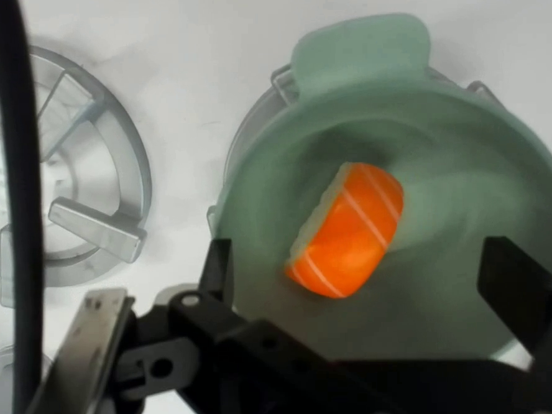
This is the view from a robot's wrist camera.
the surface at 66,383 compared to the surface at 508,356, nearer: surface at 66,383
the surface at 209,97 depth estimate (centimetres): 21.6
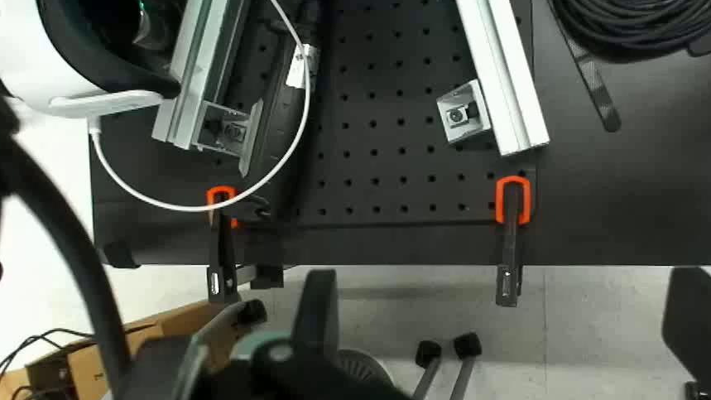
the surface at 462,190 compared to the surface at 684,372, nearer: surface at 462,190
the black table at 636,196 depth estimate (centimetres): 49.7
